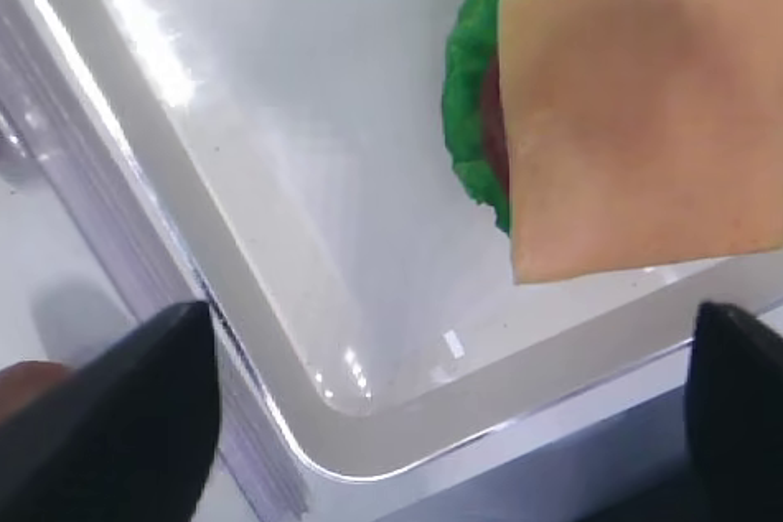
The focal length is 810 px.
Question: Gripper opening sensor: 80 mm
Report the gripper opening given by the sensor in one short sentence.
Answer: The gripper opening is 80 mm.

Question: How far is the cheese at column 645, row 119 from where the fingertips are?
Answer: 13.2 cm

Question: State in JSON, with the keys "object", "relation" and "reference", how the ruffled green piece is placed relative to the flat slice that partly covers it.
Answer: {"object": "ruffled green piece", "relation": "under", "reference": "flat slice"}

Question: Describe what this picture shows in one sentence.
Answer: A close-up from a gripper's camera shows a clear plastic tray holding a flat orange-yellow slice on top of a reddish-brown piece and a ruffled green piece, with dark gripper fingers at the lower edges.

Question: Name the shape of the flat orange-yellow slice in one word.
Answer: Square

